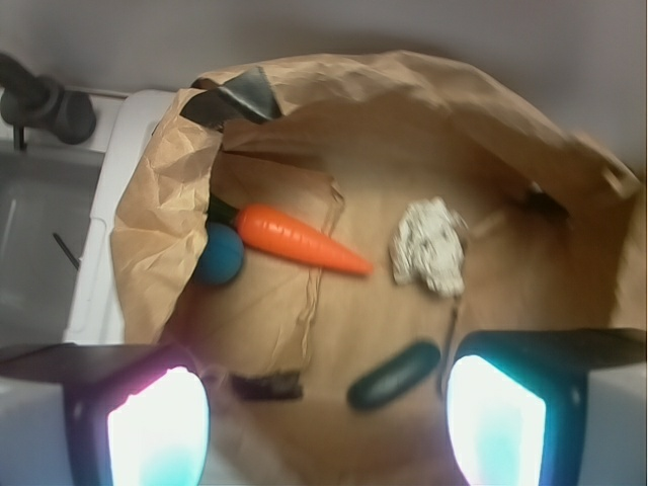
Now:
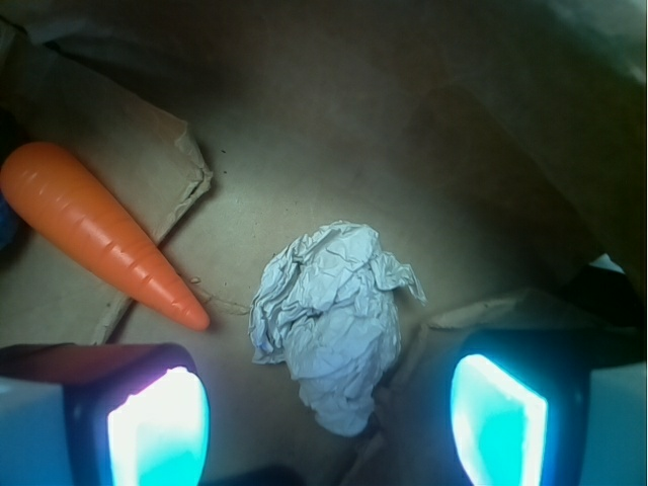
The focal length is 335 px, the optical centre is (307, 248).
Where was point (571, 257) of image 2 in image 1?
[522, 188]
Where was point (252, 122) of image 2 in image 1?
[351, 165]
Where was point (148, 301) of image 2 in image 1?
[342, 265]
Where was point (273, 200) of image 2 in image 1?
[374, 202]
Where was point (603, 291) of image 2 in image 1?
[541, 198]
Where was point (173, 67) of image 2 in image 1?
[300, 146]
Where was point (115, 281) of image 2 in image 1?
[322, 261]
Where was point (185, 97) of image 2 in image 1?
[310, 161]
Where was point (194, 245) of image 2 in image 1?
[342, 236]
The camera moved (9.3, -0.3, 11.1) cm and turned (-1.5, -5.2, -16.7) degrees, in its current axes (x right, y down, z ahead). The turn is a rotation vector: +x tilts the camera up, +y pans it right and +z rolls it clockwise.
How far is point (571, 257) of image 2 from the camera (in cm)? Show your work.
In image 1: (522, 188)
Lens distortion: too large to triangulate
Estimated depth: about 11.1 cm
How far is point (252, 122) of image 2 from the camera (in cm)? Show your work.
In image 1: (351, 165)
Lens distortion: small
With the camera's turn undone = (351, 165) rotated by (1.5, 5.2, 16.7) degrees = (406, 175)
Disparity in x = 406 - 252 = 154 px
Pixels from centre = 406 - 307 = 99 px
Depth = (focal length * move right - pixels from centre * move ahead) / disparity = (335 * 9.3 - 99 * 11.1) / 154 = (3115.5 - 1098.9) / 154 = 2016.6 / 154 = 13.1 cm
